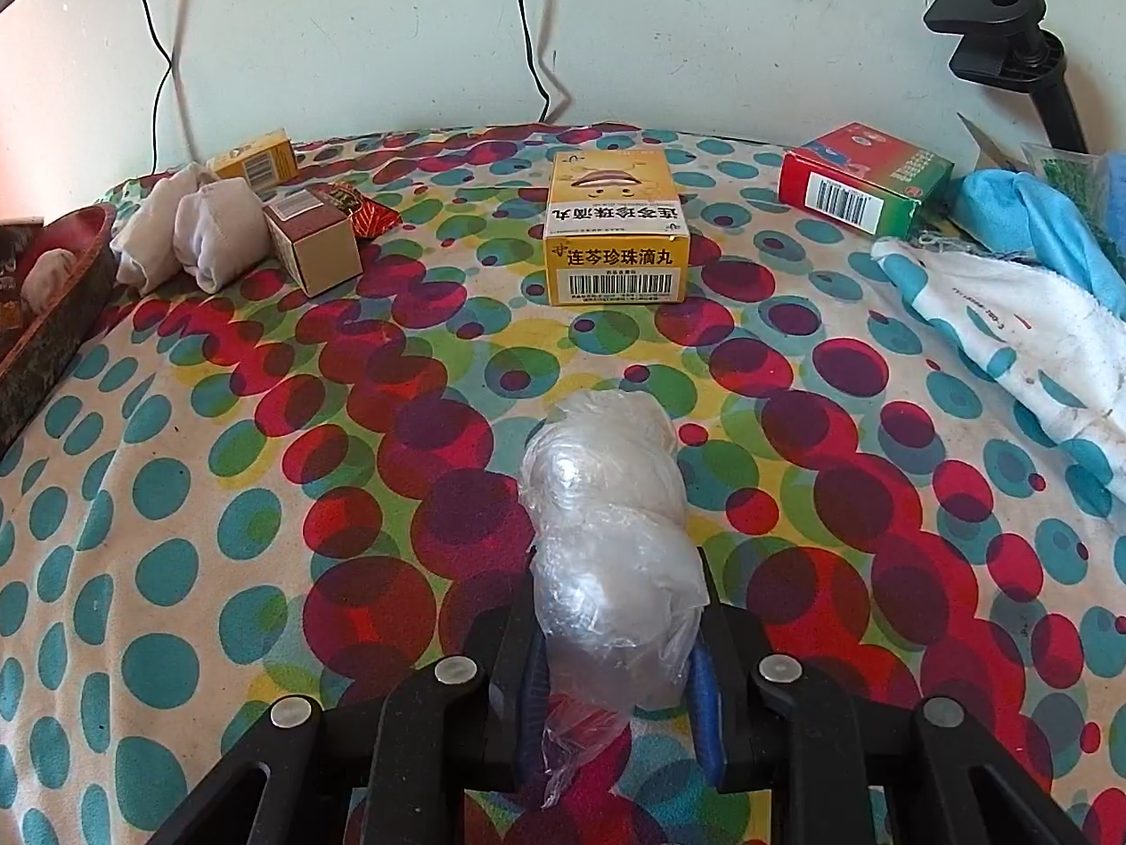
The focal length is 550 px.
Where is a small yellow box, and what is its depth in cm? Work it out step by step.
Position in the image: (614, 234)
Endpoints: (544, 227), (688, 227)
Apparent span = 688 - 544 = 144 px
Real span ≈ 5.0 cm
Distance = focal length × real span / apparent span = 550 × 5.0 / 144 = 19.1 cm
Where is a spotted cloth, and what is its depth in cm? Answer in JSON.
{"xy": [262, 492], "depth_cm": 14.3}
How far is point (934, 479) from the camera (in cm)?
14.8
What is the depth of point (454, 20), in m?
0.290
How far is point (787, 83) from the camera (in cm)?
29.9
